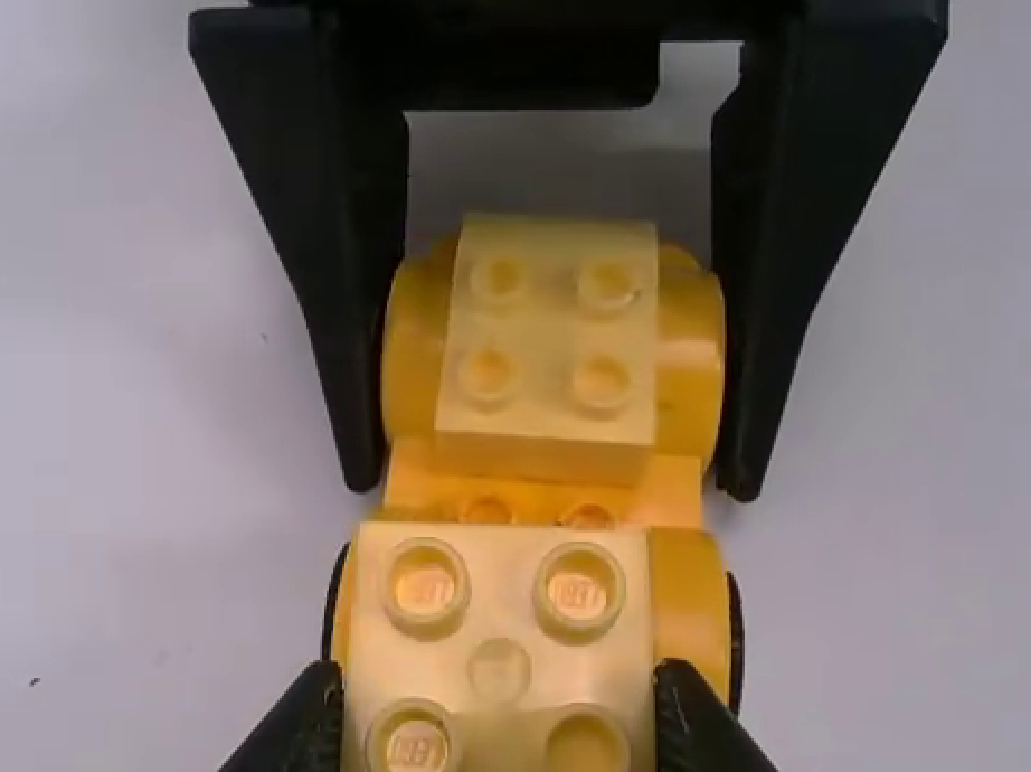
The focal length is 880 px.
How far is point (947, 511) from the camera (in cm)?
15.7
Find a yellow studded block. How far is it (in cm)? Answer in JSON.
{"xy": [549, 354], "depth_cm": 12.9}
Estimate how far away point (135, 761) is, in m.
0.147
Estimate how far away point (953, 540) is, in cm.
15.5
